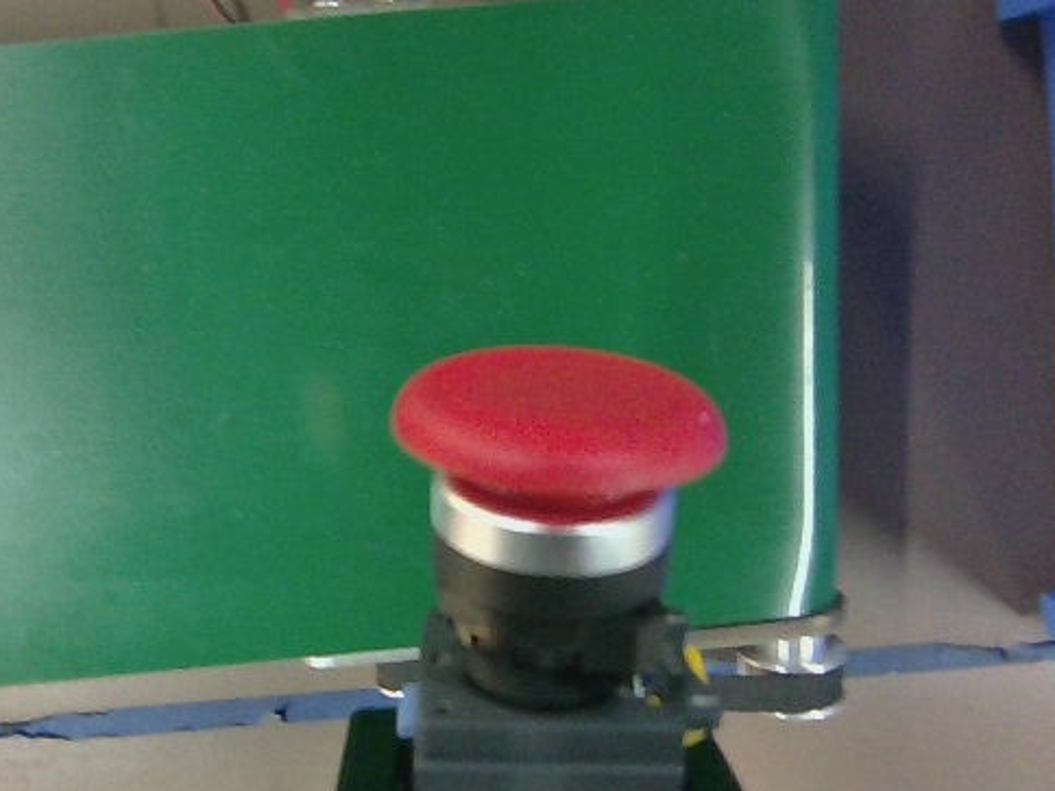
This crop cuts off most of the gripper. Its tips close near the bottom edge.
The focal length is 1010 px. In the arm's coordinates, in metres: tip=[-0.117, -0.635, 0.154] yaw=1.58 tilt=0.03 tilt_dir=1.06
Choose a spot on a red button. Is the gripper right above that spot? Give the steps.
Red button: pixel (543, 432)
Spot straight below the gripper: (523, 765)
Offset right in the image ≈ 0.001 m
Offset up in the image ≈ 0.059 m
Image right, in the arm's axes = (cos(yaw), sin(yaw)) = (cos(1.58), sin(1.58)) = (-0.009, 1.000)
Image up, in the arm's axes = (-sin(yaw), cos(yaw)) = (-1.000, -0.009)
Move = offset right * image right + offset up * image up = 0.001 * (-0.009, 1.000) + 0.059 * (-1.000, -0.009) = (-0.059, 0.000) m
Target = tip + move = (-0.117, -0.635) + (-0.059, 0.000) = (-0.176, -0.635) m
Distance to move = sqrt((-0.059)^2 + 0.000^2) = 0.059 m
Lined up (within 0.02 m)? 0.059 >= 0.02, so no
